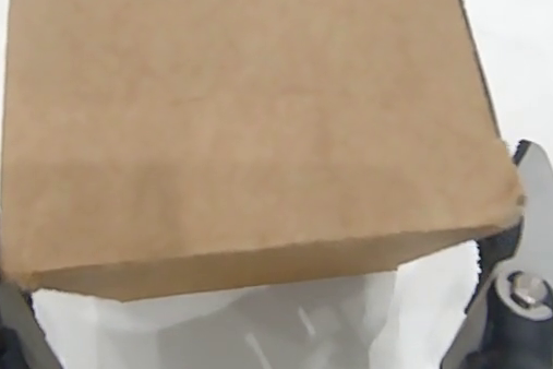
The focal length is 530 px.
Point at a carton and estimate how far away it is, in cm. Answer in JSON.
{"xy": [238, 61], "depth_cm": 8.7}
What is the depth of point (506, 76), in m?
0.177
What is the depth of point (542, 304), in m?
0.080
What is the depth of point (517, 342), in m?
0.074
